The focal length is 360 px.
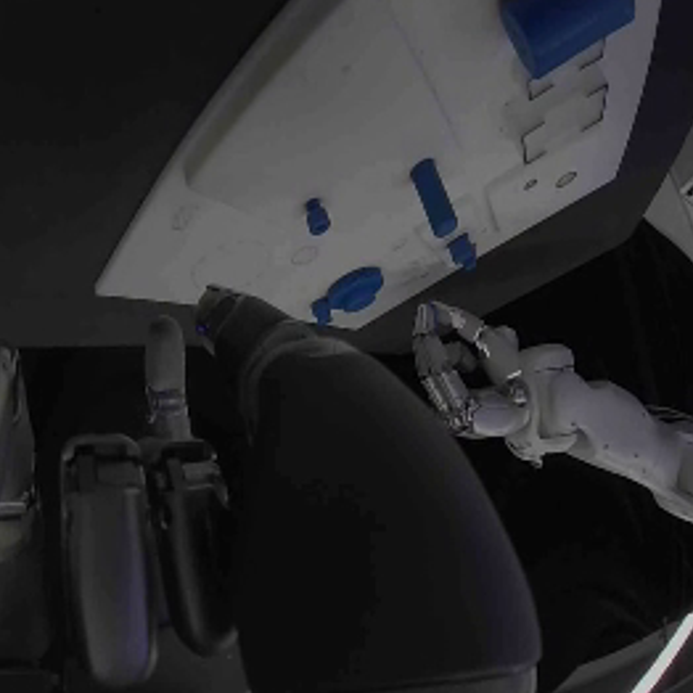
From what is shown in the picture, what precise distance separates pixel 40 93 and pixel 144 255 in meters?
0.11

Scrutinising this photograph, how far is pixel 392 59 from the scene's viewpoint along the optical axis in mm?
141

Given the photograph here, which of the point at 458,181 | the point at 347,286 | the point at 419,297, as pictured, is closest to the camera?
the point at 458,181

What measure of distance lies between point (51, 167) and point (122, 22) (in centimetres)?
6.8

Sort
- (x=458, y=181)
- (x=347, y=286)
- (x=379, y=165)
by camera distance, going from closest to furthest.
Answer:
(x=379, y=165) → (x=458, y=181) → (x=347, y=286)

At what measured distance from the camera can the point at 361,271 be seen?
0.36 meters

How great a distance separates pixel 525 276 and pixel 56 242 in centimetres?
71.3

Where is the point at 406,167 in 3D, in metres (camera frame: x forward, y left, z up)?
(0.215, -0.040, 0.088)

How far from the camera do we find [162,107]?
132 millimetres

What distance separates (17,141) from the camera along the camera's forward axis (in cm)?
9.8

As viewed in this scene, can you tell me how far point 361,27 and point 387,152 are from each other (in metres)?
0.07

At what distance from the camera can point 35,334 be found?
0.21 m

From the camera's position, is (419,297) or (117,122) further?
(419,297)

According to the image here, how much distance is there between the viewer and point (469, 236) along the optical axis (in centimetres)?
36.9

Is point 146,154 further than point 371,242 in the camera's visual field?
No

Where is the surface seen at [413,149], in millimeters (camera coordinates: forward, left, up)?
(202, -43, 92)

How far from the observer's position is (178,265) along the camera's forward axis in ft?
0.74

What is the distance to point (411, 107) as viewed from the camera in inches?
6.75

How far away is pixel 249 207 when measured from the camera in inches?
7.36

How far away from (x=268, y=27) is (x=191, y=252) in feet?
0.44

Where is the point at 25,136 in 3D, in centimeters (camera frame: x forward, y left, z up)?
(9.9, 12.7, 7.9)

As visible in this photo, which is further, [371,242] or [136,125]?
[371,242]

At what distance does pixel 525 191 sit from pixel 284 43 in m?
0.28
